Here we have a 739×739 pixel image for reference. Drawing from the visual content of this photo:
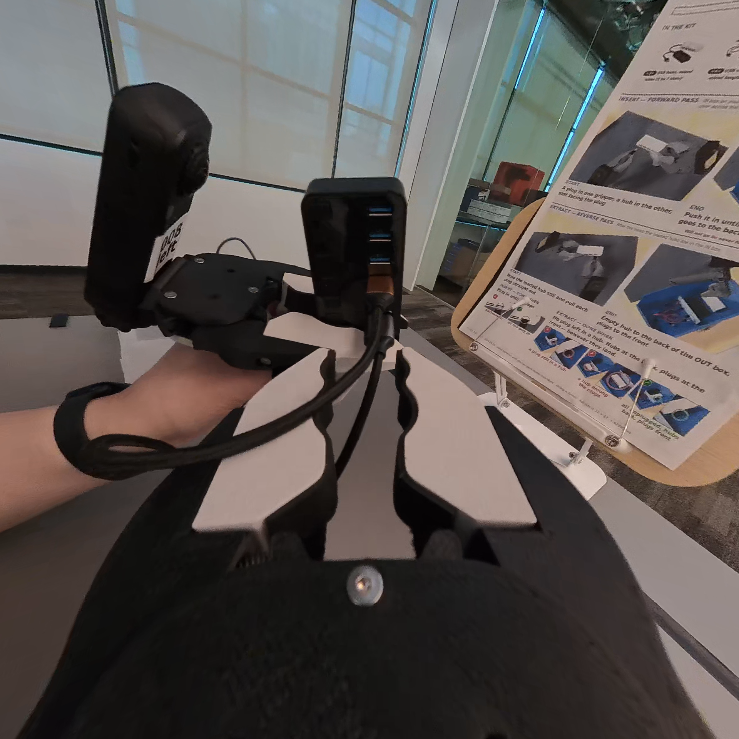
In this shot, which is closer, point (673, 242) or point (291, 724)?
point (291, 724)

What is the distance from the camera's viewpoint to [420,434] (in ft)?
0.276

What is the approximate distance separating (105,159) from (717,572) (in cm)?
67.7

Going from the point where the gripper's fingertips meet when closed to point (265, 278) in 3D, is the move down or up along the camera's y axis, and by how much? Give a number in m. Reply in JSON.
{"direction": "up", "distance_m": 0.050}

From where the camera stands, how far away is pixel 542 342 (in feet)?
1.286

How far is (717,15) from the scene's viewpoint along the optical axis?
1.007ft

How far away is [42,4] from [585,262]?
2.878 metres

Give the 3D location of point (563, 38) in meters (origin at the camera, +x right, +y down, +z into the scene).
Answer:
(2.145, -3.659, 3.425)

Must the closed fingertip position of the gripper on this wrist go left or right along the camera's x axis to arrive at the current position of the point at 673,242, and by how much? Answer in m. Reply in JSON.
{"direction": "right", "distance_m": 0.314}

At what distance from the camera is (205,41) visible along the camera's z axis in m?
1.976

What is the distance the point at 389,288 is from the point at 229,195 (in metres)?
2.871

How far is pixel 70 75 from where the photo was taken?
1753mm

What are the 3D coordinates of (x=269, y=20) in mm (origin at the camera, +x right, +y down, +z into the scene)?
(-673, -2352, 2090)

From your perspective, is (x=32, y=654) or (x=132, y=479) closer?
(x=32, y=654)

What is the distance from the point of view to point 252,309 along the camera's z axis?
17.5 cm

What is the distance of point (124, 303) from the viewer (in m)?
0.164

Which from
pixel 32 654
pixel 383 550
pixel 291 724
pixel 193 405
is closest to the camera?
pixel 291 724

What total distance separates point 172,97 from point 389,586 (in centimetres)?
18.0

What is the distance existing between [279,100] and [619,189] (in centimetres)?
287.2

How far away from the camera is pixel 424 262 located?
3.683m

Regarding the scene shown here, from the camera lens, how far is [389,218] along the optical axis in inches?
5.78

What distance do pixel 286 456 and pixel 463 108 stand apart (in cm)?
359.3

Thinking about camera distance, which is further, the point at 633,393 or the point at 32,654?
the point at 633,393

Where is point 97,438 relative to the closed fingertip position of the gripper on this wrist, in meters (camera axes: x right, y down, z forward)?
(-0.168, 0.051, 0.049)

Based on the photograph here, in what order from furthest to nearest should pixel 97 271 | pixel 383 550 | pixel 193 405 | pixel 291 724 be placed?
1. pixel 383 550
2. pixel 193 405
3. pixel 97 271
4. pixel 291 724

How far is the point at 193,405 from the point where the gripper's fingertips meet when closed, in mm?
116

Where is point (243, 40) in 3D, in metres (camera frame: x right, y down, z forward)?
(-0.844, -2.195, 2.069)
